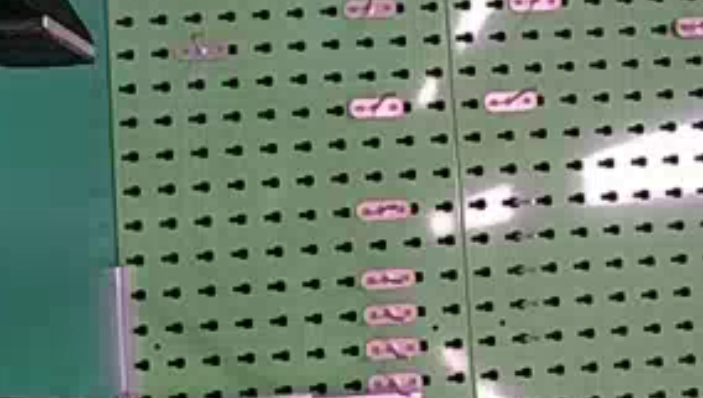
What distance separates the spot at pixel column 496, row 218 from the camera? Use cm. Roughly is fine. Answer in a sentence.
The distance between the lens and the spot at pixel column 496, row 218 is 77 centimeters.
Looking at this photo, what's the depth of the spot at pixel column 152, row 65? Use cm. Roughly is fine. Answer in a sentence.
The estimated depth of the spot at pixel column 152, row 65 from the camera is 76 centimeters.
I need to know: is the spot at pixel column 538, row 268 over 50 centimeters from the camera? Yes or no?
yes
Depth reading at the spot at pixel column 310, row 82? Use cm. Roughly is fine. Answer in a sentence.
As far as I can tell, the spot at pixel column 310, row 82 is 77 centimeters from the camera.
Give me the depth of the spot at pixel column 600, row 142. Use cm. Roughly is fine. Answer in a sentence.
The distance from the camera to the spot at pixel column 600, row 142 is 80 centimeters.
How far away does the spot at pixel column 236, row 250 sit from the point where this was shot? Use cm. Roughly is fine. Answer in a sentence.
Relative to the camera, the spot at pixel column 236, row 250 sits at a depth of 74 centimeters.
